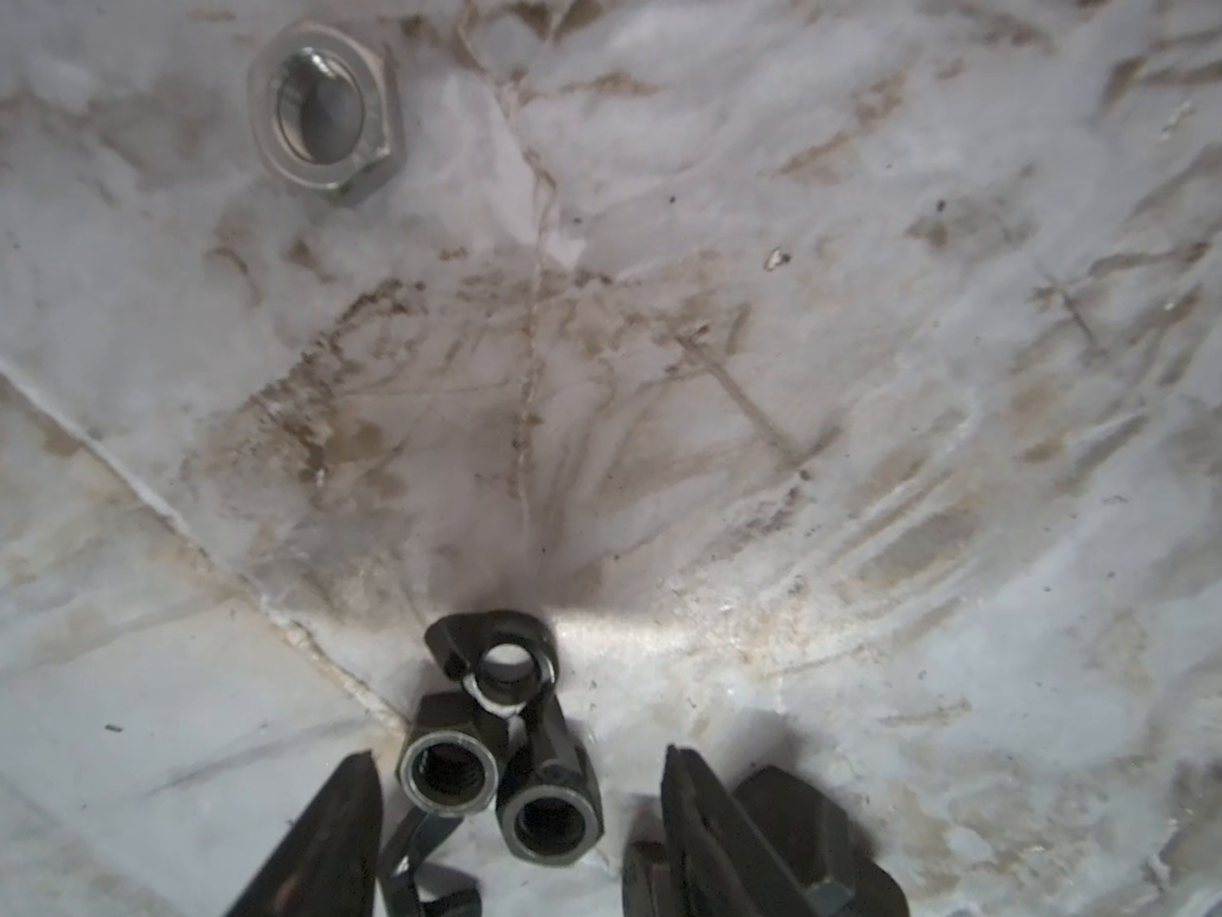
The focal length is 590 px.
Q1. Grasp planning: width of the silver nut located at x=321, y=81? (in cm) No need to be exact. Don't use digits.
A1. Two centimetres.

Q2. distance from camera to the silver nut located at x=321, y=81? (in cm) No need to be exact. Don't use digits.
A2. Nine centimetres.

